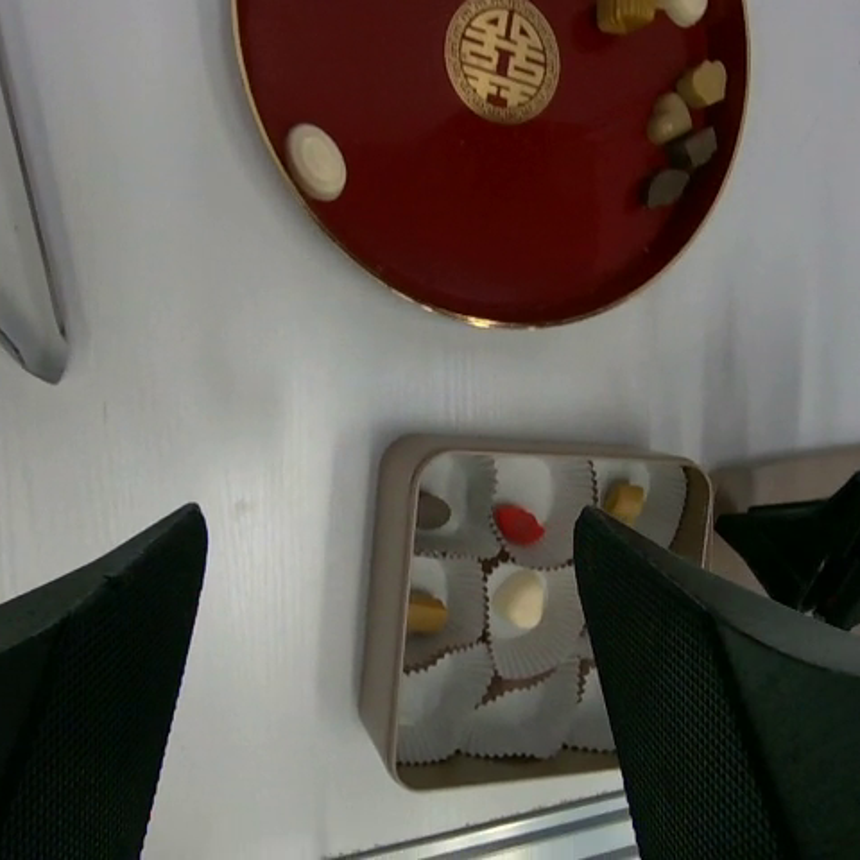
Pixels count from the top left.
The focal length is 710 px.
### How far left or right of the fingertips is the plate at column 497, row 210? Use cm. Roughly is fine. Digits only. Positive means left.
-6

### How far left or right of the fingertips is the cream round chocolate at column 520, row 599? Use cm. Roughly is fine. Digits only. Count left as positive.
-7

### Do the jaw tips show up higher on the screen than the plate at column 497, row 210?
no

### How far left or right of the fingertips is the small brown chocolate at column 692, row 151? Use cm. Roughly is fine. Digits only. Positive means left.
-18

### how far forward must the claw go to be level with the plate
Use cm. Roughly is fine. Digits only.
27

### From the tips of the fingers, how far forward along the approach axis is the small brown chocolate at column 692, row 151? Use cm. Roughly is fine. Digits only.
31

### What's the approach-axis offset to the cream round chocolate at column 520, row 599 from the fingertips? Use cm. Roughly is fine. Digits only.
11

